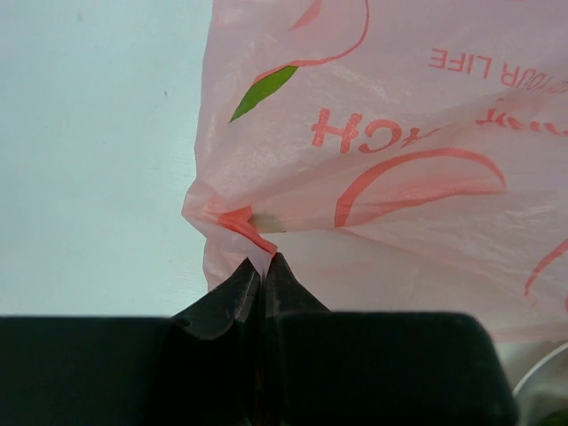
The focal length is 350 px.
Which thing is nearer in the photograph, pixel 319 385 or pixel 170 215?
pixel 319 385

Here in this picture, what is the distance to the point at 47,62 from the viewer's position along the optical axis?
303mm

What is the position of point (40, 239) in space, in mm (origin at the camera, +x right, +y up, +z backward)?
(-213, -20, -305)

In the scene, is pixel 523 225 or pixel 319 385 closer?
pixel 319 385

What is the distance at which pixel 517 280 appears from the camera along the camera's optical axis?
0.892ft

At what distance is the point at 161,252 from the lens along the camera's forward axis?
31.0 centimetres

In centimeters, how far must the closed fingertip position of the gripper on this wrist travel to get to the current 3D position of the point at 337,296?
15.5

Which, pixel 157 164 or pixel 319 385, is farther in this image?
pixel 157 164

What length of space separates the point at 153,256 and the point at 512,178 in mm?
300

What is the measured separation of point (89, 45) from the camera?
30.5 cm

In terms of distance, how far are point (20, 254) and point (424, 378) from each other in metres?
0.36

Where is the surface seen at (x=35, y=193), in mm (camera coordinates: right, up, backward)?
(-217, 20, -305)

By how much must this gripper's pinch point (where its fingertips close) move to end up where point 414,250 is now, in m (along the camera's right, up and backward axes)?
(0.111, -0.010, -0.129)

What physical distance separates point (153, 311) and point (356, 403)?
0.31 meters

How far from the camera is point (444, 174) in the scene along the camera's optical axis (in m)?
0.27

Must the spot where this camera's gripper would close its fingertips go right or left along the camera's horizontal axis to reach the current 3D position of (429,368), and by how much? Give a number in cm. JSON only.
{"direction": "right", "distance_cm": 1.8}

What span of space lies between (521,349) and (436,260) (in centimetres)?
11.0

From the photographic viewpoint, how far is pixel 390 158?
0.853ft

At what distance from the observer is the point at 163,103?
1.015 ft

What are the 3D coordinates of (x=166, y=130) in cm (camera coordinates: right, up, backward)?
(-10.3, 7.7, -31.0)

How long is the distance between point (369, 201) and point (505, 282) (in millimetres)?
130

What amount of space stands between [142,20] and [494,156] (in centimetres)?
31.6

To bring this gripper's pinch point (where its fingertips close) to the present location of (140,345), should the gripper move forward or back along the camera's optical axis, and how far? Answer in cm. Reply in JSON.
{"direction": "back", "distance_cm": 11.7}

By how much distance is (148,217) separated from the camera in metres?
0.31

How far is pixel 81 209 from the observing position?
307 mm
